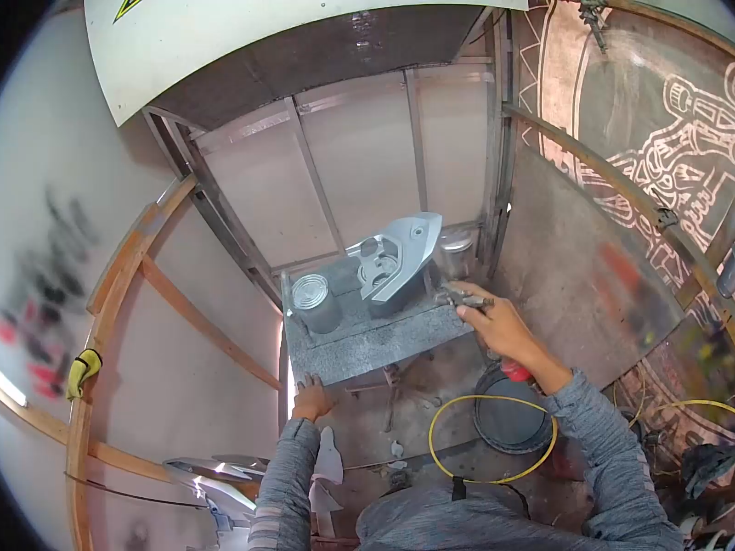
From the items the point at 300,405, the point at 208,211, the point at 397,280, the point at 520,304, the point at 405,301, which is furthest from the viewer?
the point at 520,304

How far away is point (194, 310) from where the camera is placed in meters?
0.956

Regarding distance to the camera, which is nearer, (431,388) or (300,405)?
(300,405)

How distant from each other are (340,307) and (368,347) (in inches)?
6.26

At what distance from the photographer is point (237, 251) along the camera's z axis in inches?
55.36

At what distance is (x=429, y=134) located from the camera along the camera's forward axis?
1.157m

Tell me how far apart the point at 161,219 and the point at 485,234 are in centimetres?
169.0

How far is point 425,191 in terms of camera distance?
1382 mm

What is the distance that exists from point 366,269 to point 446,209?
92.6 cm

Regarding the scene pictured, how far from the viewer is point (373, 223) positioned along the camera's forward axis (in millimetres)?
1458

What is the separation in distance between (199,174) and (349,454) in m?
1.531

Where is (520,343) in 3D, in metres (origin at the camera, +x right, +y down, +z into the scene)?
(0.198, 0.089, 0.323)

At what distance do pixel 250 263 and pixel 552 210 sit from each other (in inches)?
59.24

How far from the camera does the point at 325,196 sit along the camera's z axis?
1316 millimetres

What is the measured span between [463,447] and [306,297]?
1.108 meters

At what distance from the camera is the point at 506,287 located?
1.483m

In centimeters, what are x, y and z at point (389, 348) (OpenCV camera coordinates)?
(5.5, 18.6, 70.6)

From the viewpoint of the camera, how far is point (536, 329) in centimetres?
126.8

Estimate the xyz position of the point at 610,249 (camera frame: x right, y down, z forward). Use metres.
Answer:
(0.788, -0.095, 0.669)

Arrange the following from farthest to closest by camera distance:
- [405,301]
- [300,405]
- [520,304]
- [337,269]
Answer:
1. [520,304]
2. [337,269]
3. [405,301]
4. [300,405]

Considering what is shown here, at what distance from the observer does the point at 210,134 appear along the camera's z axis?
3.235 feet

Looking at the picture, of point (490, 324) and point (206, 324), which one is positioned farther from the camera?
point (206, 324)
